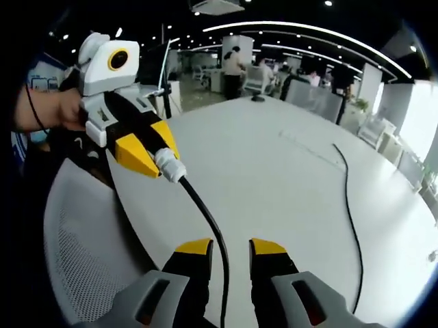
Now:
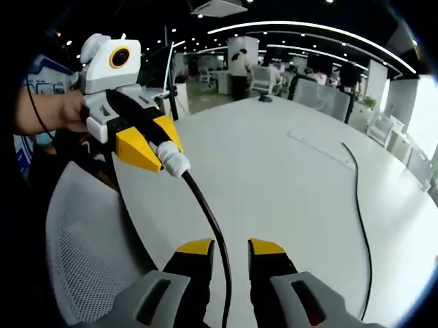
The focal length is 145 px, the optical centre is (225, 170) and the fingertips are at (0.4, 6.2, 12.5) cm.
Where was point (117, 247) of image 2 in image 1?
[114, 245]
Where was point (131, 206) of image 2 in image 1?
[128, 204]
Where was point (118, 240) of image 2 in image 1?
[115, 238]
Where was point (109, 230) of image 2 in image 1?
[105, 228]
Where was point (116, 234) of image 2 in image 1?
[113, 231]
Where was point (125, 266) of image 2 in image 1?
[123, 263]
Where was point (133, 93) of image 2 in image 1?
[130, 95]
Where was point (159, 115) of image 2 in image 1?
[156, 121]
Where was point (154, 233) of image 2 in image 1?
[150, 231]
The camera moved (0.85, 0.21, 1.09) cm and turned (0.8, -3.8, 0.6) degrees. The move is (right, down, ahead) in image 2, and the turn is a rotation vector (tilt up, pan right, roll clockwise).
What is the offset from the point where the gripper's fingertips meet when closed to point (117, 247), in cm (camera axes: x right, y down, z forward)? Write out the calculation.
Same point in image 1: (114, 245)
Lens distortion: noticeable, but triangulation still works here
Without the rotation = (114, 245) rotated by (-0.8, 3.8, -0.6) degrees = (129, 245)
Disparity in x = 129 - 117 = 12 px
Pixels from centre = 129 - 225 = -96 px
Depth = (focal length * move right - pixels from centre * move ahead) / disparity = (145 * 0.85 - (-96) * 1.09) / 12 = (123.25 - (-104.64)) / 12 = 227.89 / 12 = 19.0 cm
Right of the camera ~ -20.8 cm
Down from the camera ~ 14.9 cm
From the fingertips = (right, down, depth) - fingertips = (-20.8, 14.9, 19.0) - (0.4, 6.2, 12.5) = (-21.2, 8.7, 6.5) cm
Between the fingers? no
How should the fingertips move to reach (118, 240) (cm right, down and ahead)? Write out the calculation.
Same point in image 1: (115, 238)
Lens distortion: noticeable, but triangulation still works here
Without the rotation = (115, 238) rotated by (-0.8, 3.8, -0.6) degrees = (129, 238)
Disparity in x = 129 - 118 = 11 px
Pixels from centre = 129 - 225 = -96 px
Depth = (focal length * move right - pixels from centre * move ahead) / disparity = (145 * 0.85 - (-96) * 1.09) / 11 = (123.25 - (-104.64)) / 11 = 227.89 / 11 = 20.7 cm
Right of the camera ~ -21.5 cm
Down from the camera ~ 14.3 cm
From the fingertips = (right, down, depth) - fingertips = (-21.5, 14.3, 20.7) - (0.4, 6.2, 12.5) = (-21.9, 8.1, 8.2) cm
Between the fingers? no
